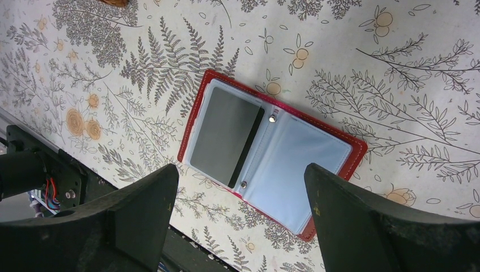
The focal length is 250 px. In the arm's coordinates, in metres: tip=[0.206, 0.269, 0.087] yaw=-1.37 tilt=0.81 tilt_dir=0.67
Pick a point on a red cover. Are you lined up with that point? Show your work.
Red cover: pixel (359, 144)
Spot straight below the gripper: (278, 146)
Offset right in the picture ≈ 0.064 m
Offset up in the picture ≈ 0.005 m
Picture right, in the arm's axes = (cos(yaw), sin(yaw)) = (cos(-1.37), sin(-1.37)) = (0.199, -0.980)
Picture up, in the arm's axes = (-sin(yaw), cos(yaw)) = (0.980, 0.199)
Move = offset right * picture right + offset up * picture up = 0.064 * (0.199, -0.980) + 0.005 * (0.980, 0.199) = (0.018, -0.062) m
New position = tip + move = (0.206, 0.269) + (0.018, -0.062) = (0.224, 0.207) m
Length of the move = sqrt(0.018^2 + (-0.062)^2) = 0.065 m
Lined up (within 0.02 m)? 0.065 >= 0.02, so no
